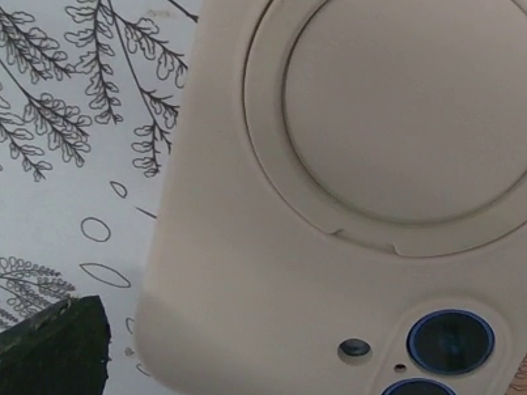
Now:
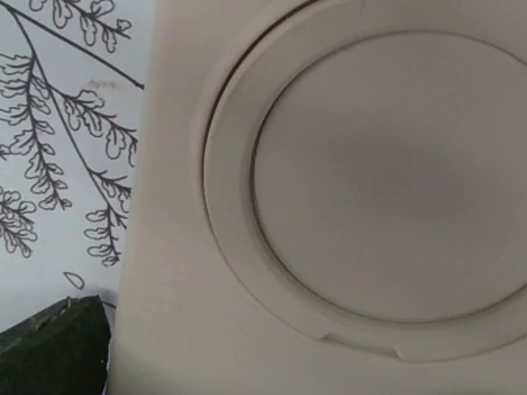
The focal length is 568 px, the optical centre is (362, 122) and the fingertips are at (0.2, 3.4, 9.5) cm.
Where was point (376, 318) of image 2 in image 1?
[379, 216]
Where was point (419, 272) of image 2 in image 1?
[417, 175]
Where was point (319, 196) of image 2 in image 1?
[339, 106]
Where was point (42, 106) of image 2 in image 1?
[106, 31]
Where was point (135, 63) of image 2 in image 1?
out of view
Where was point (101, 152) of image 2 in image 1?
[152, 73]
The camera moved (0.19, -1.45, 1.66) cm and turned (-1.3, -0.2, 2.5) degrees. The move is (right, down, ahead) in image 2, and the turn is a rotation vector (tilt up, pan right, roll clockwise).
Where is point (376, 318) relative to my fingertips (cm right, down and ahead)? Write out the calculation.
Same point in image 1: (379, 216)
Lens distortion: small
Without the rotation = (379, 216) rotated by (1.3, 0.2, -2.5) degrees = (385, 202)
Shift in y = 202 - 318 = -116 px
Pixels from centre = 202 - 122 = 80 px
Depth = (focal length * move down - pixels from centre * move ahead) / shift = (568 * (-1.45) - 80 * 1.66) / (-116) = (-823.6 - 132.8) / (-116) = -956.4 / (-116) = 8.2 cm
Right of the camera = (x - centre x) * depth / focal length = (376 - 362) * 8.2 / 568 = 0.2 cm
Down from the camera = (y - centre y) * depth / focal length = (318 - 122) * 8.2 / 568 = 2.8 cm
Offset = (right, down, depth) - fingertips = (0.2, 2.8, 8.2) - (0.2, 3.4, 9.5) = (0.0, -0.6, -1.3) cm
Is that point where the fingertips would close? maybe
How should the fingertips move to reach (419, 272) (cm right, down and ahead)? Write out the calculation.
Same point in image 1: (417, 175)
Lens distortion: small
Without the rotation = (417, 175) rotated by (1.3, 0.2, -2.5) degrees = (421, 160)
Shift in y = 160 - 272 = -112 px
Pixels from centre = 160 - 122 = 38 px
Depth = (focal length * move down - pixels from centre * move ahead) / shift = (568 * (-1.45) - 38 * 1.66) / (-112) = (-823.6 - 63.08) / (-112) = -886.68 / (-112) = 7.9 cm
Right of the camera = (x - centre x) * depth / focal length = (419 - 362) * 7.9 / 568 = 0.8 cm
Down from the camera = (y - centre y) * depth / focal length = (272 - 122) * 7.9 / 568 = 2.1 cm
Offset = (right, down, depth) - fingertips = (0.8, 2.1, 7.9) - (0.2, 3.4, 9.5) = (0.6, -1.3, -1.6) cm
Is that point where the fingertips would close? no
